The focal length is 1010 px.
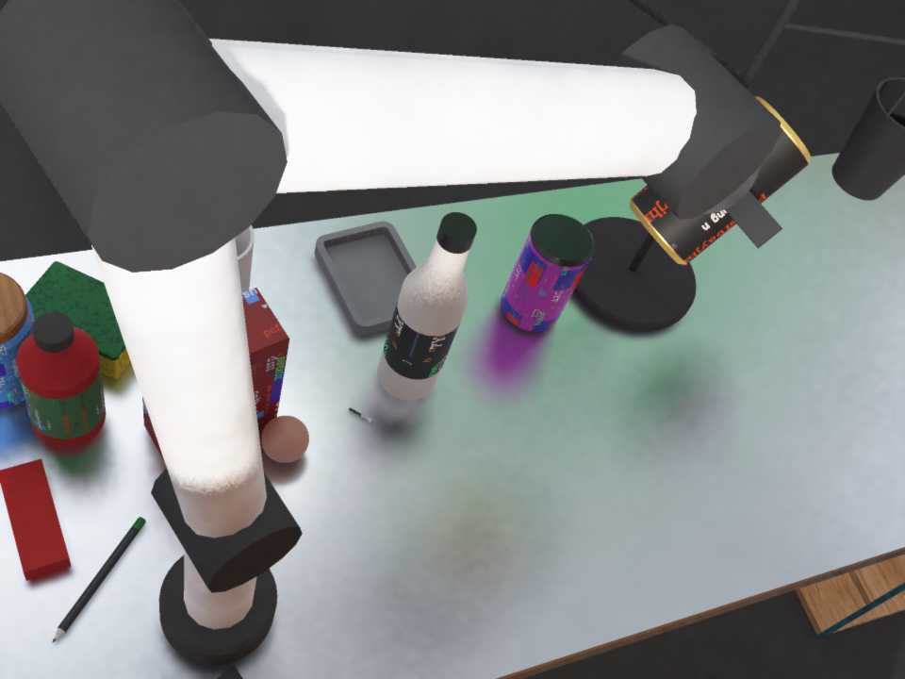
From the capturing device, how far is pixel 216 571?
632 millimetres

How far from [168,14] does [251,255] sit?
0.621 metres

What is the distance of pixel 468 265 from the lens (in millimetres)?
1096

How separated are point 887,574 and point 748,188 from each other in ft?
4.431

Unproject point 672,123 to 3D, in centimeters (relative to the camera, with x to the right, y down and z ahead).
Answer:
(10.9, -10.7, 49.7)

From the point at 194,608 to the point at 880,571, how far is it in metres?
1.384

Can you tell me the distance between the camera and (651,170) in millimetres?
514

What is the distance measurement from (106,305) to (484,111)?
615 mm

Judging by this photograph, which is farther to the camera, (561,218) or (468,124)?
(561,218)

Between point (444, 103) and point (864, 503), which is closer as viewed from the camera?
point (444, 103)

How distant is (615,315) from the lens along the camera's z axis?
42.72 inches

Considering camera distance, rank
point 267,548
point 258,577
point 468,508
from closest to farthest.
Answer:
1. point 267,548
2. point 258,577
3. point 468,508

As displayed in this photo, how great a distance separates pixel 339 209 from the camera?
217.4cm

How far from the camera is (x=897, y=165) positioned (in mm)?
947

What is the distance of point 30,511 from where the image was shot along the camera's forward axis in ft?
2.705

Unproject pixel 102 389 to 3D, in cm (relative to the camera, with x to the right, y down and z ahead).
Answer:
(-30.1, 4.3, 86.4)

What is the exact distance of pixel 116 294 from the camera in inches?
15.64

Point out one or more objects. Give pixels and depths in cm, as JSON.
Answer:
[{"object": "bottle", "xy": [428, 313], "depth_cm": 86.9}]
